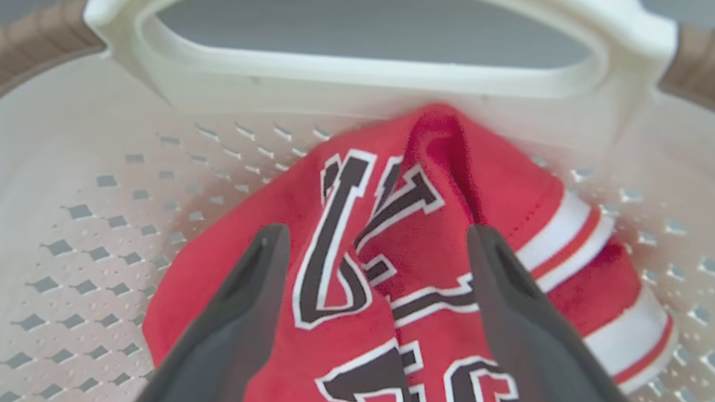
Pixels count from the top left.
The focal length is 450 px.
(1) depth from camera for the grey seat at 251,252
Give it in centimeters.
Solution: Can't see any grey seat
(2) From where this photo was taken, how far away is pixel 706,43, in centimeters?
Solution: 7.0 cm
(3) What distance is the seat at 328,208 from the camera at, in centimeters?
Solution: Not visible
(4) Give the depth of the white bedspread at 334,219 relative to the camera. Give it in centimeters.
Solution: No white bedspread in view
